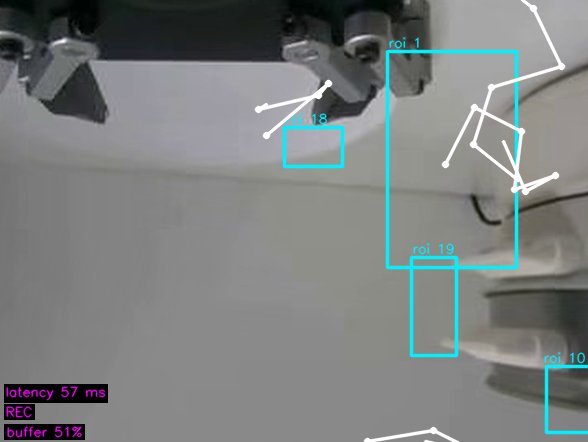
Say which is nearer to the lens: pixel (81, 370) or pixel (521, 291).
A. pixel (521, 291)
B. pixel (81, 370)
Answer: A. pixel (521, 291)
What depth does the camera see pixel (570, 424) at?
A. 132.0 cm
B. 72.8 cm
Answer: B. 72.8 cm
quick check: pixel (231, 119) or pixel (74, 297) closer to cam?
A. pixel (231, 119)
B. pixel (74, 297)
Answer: A. pixel (231, 119)
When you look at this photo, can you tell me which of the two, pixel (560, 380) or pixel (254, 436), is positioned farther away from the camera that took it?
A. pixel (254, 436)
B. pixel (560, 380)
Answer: A. pixel (254, 436)
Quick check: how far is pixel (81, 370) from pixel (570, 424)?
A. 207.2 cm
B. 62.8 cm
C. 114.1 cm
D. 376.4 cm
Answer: B. 62.8 cm
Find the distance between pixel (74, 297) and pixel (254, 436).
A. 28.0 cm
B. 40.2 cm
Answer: A. 28.0 cm
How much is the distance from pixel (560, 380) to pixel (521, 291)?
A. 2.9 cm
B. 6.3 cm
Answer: B. 6.3 cm
